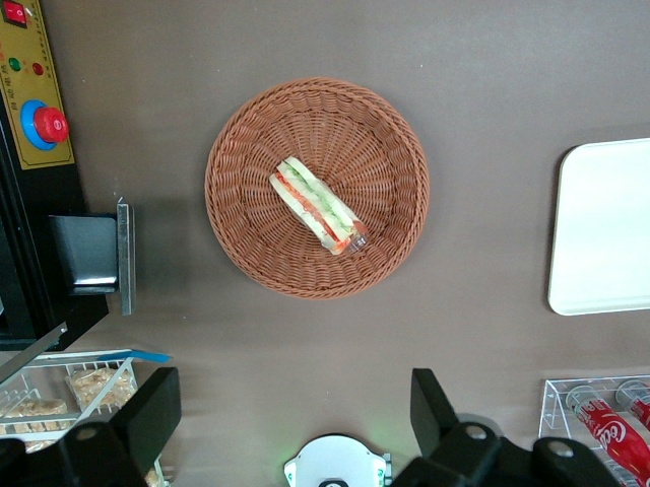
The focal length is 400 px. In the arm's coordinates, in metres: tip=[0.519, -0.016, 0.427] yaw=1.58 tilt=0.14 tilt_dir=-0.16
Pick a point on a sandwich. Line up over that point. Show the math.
Sandwich: pixel (317, 206)
Where the gripper would land: (322, 211)
Error right in the image ≈ -0.006 m
Error up in the image ≈ 0.005 m
Image right, in the arm's axes = (cos(yaw), sin(yaw)) = (cos(1.58), sin(1.58)) = (-0.009, 1.000)
Image up, in the arm's axes = (-sin(yaw), cos(yaw)) = (-1.000, -0.009)
Move = error right × image right + error up × image up = -0.006 × (-0.009, 1.000) + 0.005 × (-1.000, -0.009) = (-0.005, -0.006) m
Target = tip + move = (0.519, -0.016) + (-0.005, -0.006) = (0.514, -0.022) m
Distance to move = √((-0.005)² + (-0.006)²) = 0.008 m
Lined up already (within 0.02 m)? 0.008 < 0.02, so yes
